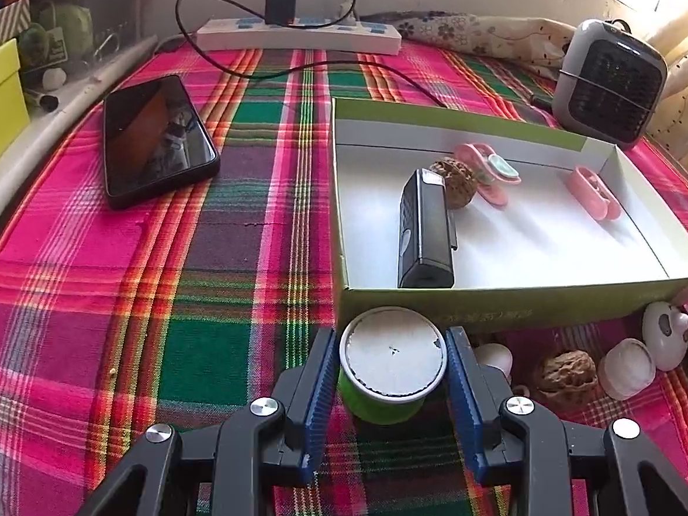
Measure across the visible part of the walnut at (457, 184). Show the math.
Actual size ≈ 2.9 cm
Opposite edges: (445, 158), (467, 204)
Size in the image = √((467 - 445)² + (204 - 158)²) = 51 px
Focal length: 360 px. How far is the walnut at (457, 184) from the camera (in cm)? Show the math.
Depth = focal length · actual size / size in the image = 360 · 2.9 / 51 = 20.5 cm
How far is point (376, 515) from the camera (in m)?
0.096
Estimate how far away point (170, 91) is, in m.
0.235
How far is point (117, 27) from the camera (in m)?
0.314
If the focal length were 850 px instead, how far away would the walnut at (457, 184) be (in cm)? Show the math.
Depth = focal length · actual size / size in the image = 850 · 2.9 / 51 = 48.3 cm
